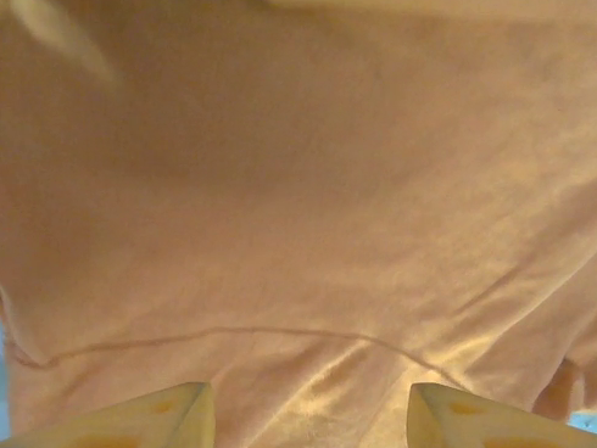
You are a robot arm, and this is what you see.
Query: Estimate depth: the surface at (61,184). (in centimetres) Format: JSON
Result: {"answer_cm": 12.0}
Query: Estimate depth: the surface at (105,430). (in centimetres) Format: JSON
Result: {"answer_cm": 7.1}
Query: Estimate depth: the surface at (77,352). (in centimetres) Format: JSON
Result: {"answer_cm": 13.3}
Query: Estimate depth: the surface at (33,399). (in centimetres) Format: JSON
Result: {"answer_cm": 13.2}
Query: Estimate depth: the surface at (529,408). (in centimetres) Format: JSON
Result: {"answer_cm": 20.8}
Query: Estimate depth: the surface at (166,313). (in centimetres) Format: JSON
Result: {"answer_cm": 13.9}
